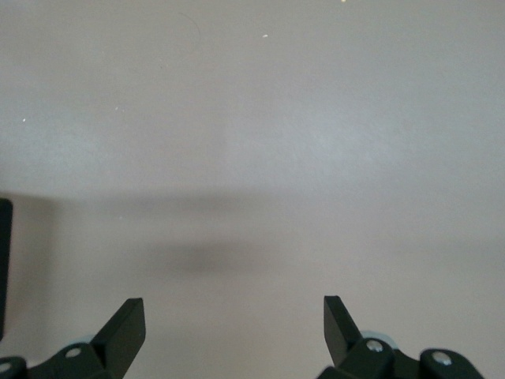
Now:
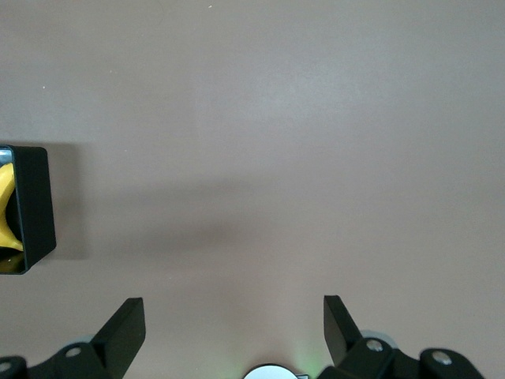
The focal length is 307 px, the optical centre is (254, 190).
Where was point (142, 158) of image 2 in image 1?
[142, 231]
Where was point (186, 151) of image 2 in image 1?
[205, 229]
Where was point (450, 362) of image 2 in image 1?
on the gripper
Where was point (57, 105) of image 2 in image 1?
[37, 145]
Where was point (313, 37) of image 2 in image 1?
[408, 91]
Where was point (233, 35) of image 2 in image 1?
[293, 77]
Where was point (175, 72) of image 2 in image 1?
[205, 118]
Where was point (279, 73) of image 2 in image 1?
[353, 136]
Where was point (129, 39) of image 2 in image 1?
[148, 68]
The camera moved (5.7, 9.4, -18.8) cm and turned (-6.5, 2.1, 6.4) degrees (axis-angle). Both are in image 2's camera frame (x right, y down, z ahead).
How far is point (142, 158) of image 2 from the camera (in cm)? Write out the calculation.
Same point in image 1: (142, 231)
Lens distortion: small
With the camera's turn undone = (142, 231) rotated by (6.5, -2.1, -6.4) degrees = (134, 209)
Parallax in y = 209 - 158 = 51 px
Pixels from centre = 209 - 190 = 19 px
Depth = (focal length * move down - pixels from centre * move ahead) / parallax = (307 * 9.4 - 19 * (-18.8)) / 51 = (2885.8 - (-357.2)) / 51 = 3243 / 51 = 63.6 cm
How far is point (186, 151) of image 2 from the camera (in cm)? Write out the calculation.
Same point in image 1: (205, 229)
Lens distortion: small
With the camera's turn undone = (205, 229) rotated by (6.5, -2.1, -6.4) degrees = (197, 200)
Parallax in y = 200 - 151 = 49 px
Pixels from centre = 200 - 190 = 10 px
Depth = (focal length * move down - pixels from centre * move ahead) / parallax = (307 * 9.4 - 10 * (-18.8)) / 49 = (2885.8 - (-188)) / 49 = 3073.8 / 49 = 62.7 cm
